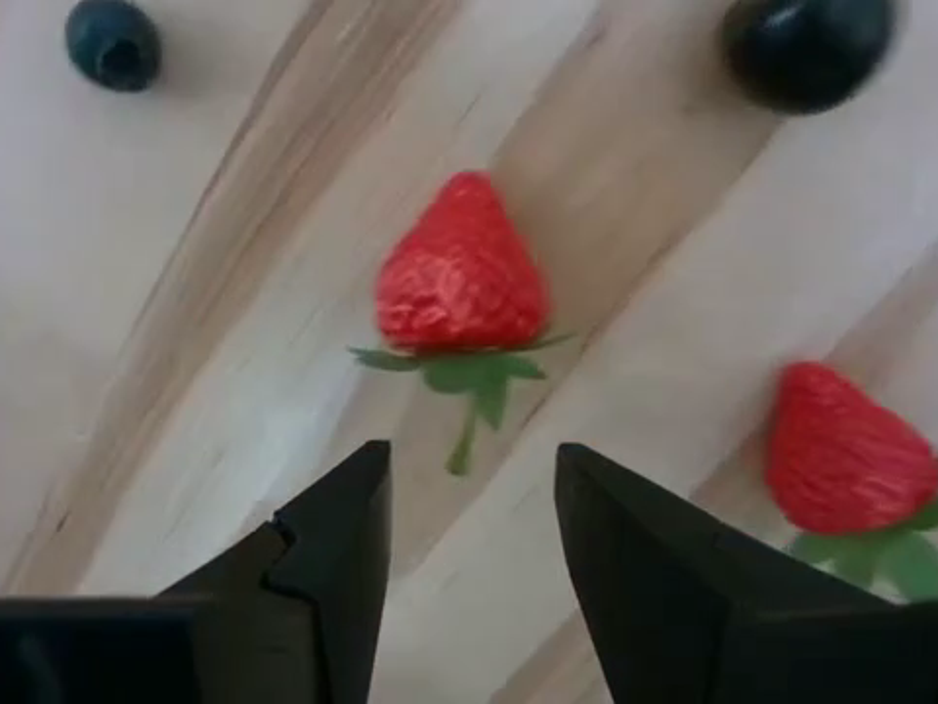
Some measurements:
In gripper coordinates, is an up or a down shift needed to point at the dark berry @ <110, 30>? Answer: You'd move up.
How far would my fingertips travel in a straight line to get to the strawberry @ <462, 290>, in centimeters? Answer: I estimate 3.3 cm.
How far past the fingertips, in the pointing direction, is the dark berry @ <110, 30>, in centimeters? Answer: Roughly 2.5 cm.
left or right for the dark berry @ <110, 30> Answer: Should be left.
